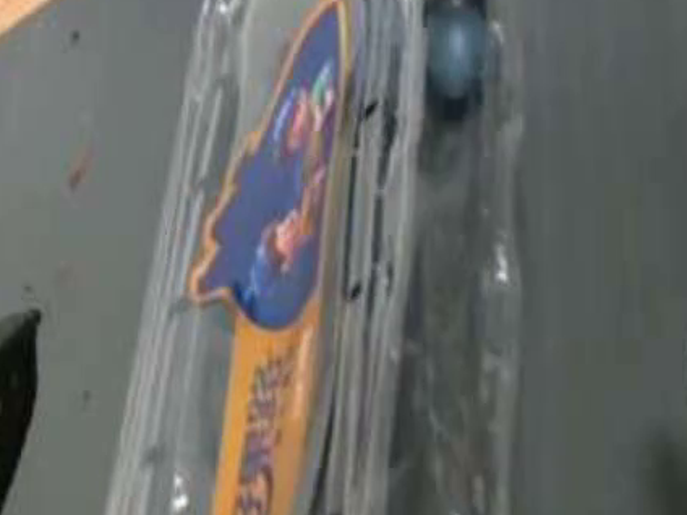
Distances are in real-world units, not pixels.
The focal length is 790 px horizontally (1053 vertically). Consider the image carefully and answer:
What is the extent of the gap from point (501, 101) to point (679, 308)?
0.074 m

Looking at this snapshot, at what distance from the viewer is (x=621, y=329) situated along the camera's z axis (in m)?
0.177

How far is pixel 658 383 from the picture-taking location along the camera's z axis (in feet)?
0.549

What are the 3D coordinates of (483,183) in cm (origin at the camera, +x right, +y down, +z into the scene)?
(3.7, -1.5, 21.6)

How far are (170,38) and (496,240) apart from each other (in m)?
0.205

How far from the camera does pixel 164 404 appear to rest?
248 millimetres

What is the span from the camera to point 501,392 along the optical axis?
186mm

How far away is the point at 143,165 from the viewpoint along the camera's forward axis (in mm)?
321

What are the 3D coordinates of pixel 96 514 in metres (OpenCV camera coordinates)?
(-0.079, 0.062, 0.243)

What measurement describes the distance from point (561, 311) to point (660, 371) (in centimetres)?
2.6

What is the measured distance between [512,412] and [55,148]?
0.887 ft

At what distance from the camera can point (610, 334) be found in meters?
0.178

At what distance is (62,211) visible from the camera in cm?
34.2

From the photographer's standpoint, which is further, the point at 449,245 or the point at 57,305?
the point at 57,305

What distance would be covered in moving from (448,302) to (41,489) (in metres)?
0.152

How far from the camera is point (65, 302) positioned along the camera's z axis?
0.307m

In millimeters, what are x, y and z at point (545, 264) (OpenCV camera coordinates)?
(49, 2, 194)

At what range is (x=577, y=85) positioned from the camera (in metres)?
0.214

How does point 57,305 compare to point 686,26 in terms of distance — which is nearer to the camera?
point 686,26

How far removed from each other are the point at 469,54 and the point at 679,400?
0.309 feet
